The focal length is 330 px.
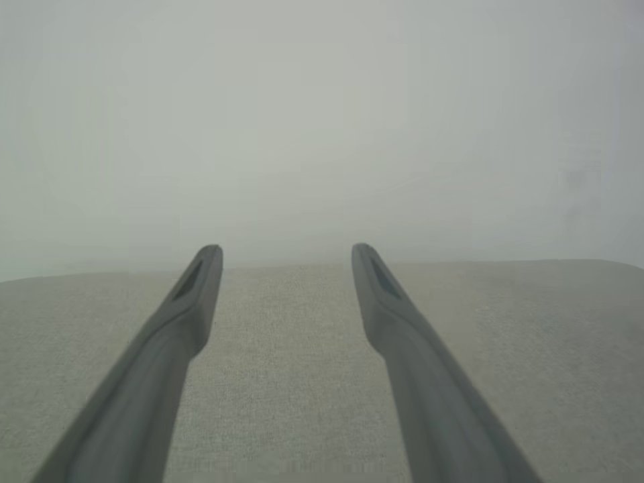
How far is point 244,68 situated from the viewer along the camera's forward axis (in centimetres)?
51.8

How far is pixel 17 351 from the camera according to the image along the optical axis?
11.15 inches

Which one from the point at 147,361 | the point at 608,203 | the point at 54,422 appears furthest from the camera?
the point at 608,203

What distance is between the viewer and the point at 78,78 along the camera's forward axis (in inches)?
18.64

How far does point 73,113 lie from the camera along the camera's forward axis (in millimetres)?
493

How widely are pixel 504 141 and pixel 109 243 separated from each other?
2.657 ft

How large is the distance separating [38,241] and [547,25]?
103.1cm

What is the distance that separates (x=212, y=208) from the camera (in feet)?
1.997

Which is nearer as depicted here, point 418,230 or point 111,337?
point 111,337

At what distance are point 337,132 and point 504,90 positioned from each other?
13.19 inches

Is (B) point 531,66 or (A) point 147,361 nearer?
(A) point 147,361

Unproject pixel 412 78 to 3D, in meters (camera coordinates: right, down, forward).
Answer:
(0.160, -0.292, 0.583)

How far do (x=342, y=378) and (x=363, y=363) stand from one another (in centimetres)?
2.8

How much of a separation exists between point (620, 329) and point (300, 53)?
577 mm

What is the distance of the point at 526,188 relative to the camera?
2.425 feet

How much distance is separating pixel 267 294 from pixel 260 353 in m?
0.102

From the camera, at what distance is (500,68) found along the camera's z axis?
61.0 cm

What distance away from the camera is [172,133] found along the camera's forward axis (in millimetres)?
538

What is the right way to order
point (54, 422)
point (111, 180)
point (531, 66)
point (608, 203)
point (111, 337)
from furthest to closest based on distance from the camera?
point (608, 203) > point (531, 66) > point (111, 180) > point (111, 337) > point (54, 422)

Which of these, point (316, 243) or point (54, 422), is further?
point (316, 243)

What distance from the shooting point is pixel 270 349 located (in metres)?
0.314

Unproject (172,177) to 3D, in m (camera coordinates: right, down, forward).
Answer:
(-0.269, -0.116, 0.569)

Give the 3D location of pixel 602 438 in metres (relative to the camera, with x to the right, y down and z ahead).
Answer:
(0.216, 0.152, 0.258)
